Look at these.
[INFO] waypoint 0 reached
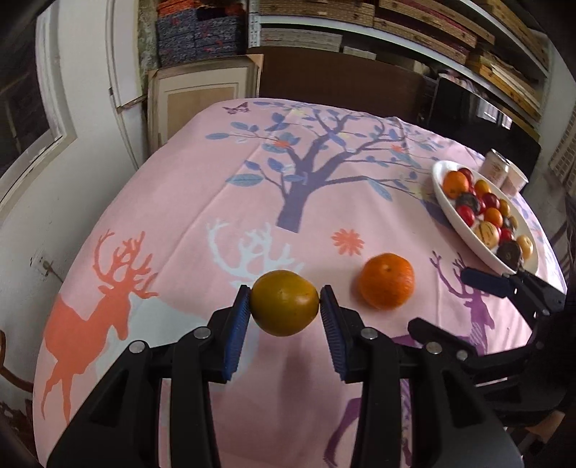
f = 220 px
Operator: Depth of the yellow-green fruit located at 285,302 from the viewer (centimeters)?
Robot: ~10.6 cm
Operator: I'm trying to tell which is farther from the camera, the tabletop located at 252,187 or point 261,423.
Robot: the tabletop located at 252,187
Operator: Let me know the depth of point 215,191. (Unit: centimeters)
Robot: ~24.4 cm
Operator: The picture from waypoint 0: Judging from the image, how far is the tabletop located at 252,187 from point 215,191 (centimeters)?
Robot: ~4.4 cm
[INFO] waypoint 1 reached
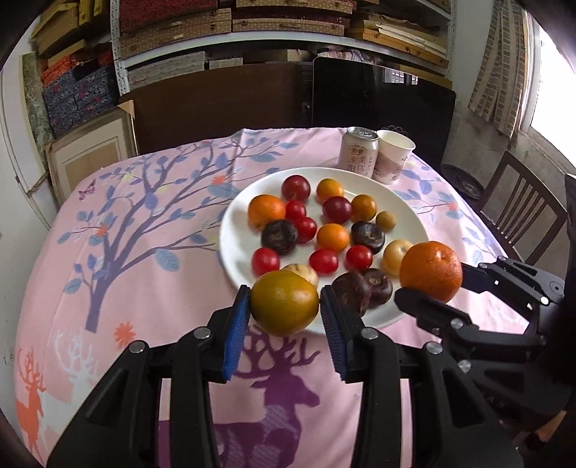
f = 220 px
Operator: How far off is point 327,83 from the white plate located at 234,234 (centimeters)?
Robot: ~92.1 cm
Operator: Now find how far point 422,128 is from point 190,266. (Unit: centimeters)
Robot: ~137.4 cm
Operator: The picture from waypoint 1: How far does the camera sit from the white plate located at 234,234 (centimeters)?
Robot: ~24.9 cm
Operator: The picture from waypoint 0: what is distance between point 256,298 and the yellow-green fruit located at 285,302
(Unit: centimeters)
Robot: ~1.5 cm
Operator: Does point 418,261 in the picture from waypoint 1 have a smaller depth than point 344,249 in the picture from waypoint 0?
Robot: yes
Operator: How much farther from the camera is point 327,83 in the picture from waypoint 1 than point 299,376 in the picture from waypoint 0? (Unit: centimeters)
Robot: 67.4 cm
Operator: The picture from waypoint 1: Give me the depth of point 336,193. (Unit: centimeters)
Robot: ~29.3 cm
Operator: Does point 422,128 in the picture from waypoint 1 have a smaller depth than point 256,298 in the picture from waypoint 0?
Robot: no
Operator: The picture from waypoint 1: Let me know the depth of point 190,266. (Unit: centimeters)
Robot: ~24.6 cm
